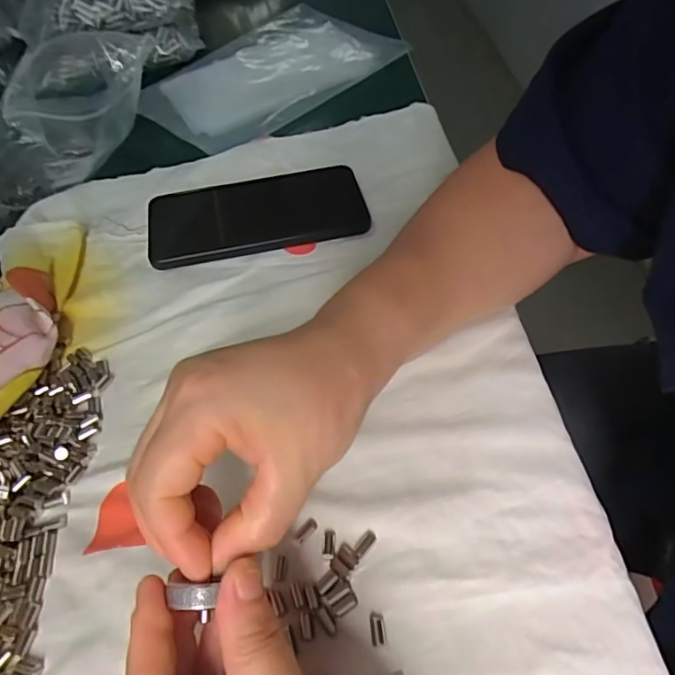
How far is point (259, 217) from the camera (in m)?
0.395
